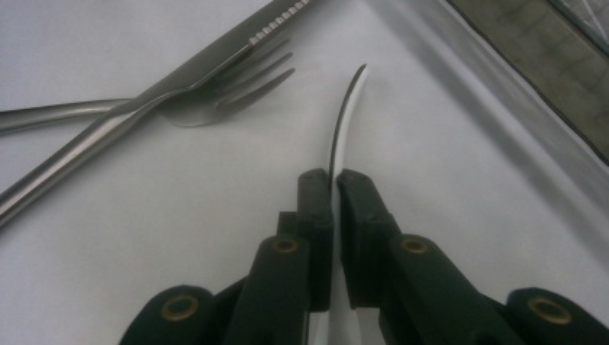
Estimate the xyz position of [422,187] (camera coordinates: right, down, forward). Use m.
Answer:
(0.044, 0.006, 0.116)

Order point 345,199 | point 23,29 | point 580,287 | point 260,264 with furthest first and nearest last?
point 23,29 → point 580,287 → point 345,199 → point 260,264

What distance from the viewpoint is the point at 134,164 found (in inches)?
5.04

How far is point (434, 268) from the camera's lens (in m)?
0.062

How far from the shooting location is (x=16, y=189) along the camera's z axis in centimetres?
12.6

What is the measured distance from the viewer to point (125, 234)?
0.123 meters

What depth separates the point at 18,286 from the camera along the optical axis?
124mm

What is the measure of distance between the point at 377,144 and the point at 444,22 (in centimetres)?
5.7

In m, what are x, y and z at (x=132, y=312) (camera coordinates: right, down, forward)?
(-0.065, 0.053, 0.118)

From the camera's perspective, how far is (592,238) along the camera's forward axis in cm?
10.9

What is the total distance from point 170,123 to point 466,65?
0.120m

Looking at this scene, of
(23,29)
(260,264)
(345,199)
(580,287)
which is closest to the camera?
(260,264)

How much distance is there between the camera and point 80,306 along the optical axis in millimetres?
120

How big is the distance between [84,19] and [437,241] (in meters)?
0.177

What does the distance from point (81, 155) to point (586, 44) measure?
6.93 inches

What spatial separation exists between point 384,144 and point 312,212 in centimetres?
5.5

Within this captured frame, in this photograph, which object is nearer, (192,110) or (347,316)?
(347,316)

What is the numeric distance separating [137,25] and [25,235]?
10.0 cm

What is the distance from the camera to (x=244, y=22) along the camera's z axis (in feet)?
0.425

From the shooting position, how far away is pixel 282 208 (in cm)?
12.0

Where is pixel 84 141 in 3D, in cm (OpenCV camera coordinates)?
(-8.8, -1.3, 12.6)

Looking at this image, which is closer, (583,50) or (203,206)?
(583,50)

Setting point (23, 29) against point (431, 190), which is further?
point (23, 29)
